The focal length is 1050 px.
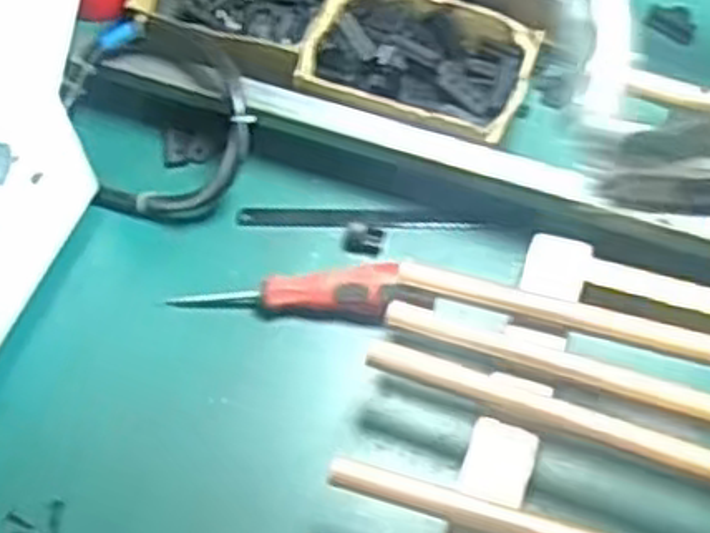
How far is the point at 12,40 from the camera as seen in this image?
54.1cm

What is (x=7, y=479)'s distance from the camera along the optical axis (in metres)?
0.614

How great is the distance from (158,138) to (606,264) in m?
0.306

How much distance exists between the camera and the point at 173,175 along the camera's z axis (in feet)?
2.341

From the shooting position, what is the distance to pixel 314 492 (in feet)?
1.969

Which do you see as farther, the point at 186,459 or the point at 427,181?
the point at 427,181

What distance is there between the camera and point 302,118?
665 mm

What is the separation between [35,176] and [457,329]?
0.844 feet

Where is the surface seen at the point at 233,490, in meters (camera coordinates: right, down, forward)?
(-0.070, 0.128, 0.606)

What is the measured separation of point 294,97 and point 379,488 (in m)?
0.255

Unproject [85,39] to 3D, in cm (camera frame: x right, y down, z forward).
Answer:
(-17.8, -15.0, 68.8)

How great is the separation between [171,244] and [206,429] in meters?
0.127

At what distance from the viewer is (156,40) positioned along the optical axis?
26.74 inches

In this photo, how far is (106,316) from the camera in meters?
0.661

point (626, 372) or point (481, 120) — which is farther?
point (481, 120)

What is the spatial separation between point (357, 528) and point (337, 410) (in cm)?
7.0

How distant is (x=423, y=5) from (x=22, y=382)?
353 mm

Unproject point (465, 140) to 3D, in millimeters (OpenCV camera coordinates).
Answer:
(70, -80, 670)

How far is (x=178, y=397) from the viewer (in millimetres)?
636

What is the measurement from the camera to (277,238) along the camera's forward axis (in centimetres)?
68.6

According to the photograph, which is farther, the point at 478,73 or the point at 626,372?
the point at 478,73
